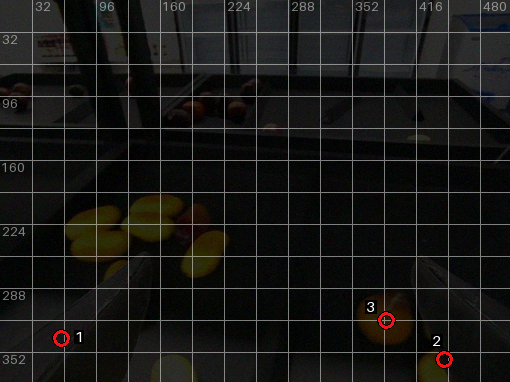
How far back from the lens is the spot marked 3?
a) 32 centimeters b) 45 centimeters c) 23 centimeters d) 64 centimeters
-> b
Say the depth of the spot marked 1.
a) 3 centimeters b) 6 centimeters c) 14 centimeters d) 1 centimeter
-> b
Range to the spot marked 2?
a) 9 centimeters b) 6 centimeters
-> a
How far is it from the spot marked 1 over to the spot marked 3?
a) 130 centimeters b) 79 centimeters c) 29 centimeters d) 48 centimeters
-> d
